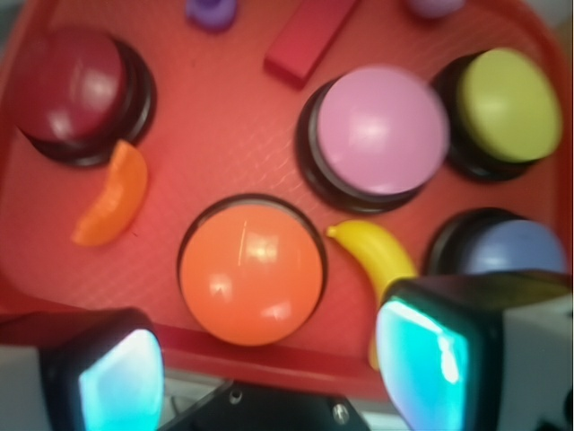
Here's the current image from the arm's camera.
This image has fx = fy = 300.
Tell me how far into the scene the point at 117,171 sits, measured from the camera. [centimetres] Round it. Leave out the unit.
15
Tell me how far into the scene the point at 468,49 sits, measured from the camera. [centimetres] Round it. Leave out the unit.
20
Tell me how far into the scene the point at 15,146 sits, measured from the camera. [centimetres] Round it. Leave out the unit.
18
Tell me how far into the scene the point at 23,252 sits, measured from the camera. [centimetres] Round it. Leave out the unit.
18
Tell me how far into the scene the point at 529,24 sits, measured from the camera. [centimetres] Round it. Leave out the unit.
20
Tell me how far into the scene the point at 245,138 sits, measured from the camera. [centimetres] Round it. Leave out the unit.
18
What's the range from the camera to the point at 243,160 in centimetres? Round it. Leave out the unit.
18
